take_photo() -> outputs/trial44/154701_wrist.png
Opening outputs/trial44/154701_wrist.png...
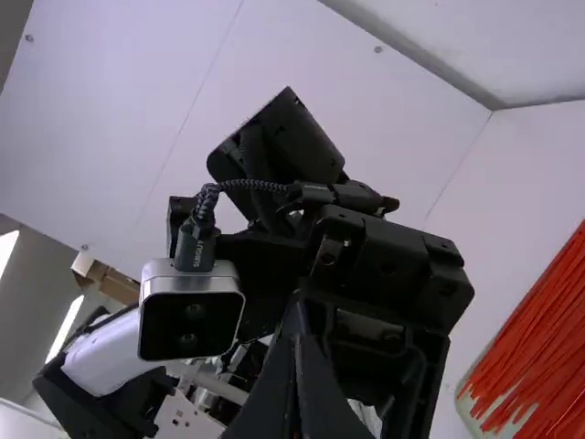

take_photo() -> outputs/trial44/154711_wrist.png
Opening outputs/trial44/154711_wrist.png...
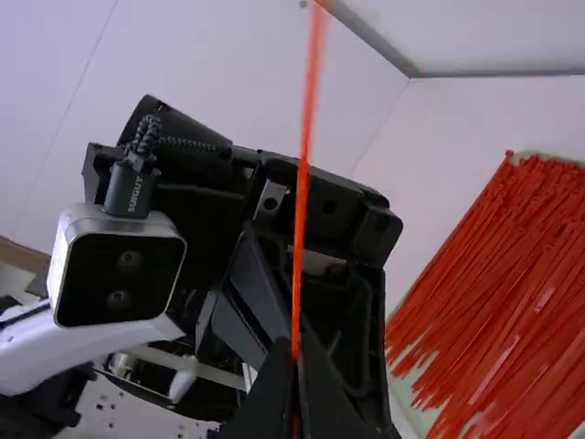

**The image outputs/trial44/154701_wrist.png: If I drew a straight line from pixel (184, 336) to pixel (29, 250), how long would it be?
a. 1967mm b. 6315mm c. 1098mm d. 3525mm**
d. 3525mm

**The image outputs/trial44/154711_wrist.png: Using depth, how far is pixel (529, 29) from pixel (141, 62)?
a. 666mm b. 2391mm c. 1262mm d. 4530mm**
a. 666mm

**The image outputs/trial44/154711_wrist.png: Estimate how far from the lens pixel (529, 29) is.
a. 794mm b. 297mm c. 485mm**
c. 485mm

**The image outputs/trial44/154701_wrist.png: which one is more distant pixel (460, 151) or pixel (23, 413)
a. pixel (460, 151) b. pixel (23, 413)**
b. pixel (23, 413)

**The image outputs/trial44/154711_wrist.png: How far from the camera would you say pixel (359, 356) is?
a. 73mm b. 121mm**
b. 121mm

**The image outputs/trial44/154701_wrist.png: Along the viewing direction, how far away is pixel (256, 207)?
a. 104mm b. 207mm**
b. 207mm

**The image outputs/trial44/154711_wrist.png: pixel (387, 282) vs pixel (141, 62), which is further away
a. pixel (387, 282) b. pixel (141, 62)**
b. pixel (141, 62)

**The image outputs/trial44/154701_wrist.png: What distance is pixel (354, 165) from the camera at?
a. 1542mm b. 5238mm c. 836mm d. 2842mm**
c. 836mm

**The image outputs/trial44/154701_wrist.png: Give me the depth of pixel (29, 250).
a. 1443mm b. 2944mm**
b. 2944mm

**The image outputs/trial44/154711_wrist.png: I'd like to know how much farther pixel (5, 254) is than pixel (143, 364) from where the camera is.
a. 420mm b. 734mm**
a. 420mm

